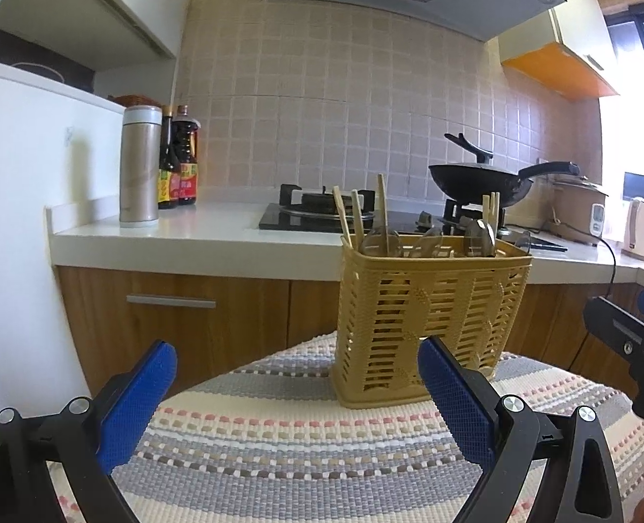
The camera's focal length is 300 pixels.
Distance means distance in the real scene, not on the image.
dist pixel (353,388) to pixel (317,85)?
0.925 m

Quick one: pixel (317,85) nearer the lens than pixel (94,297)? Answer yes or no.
No

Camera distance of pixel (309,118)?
0.897 m

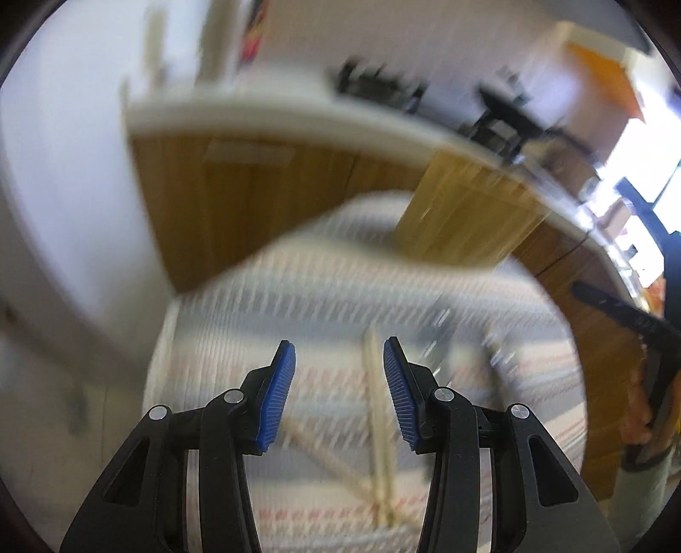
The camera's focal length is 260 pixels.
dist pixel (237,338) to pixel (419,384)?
0.184 m

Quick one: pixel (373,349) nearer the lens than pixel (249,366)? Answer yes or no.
No

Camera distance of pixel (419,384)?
0.084 m

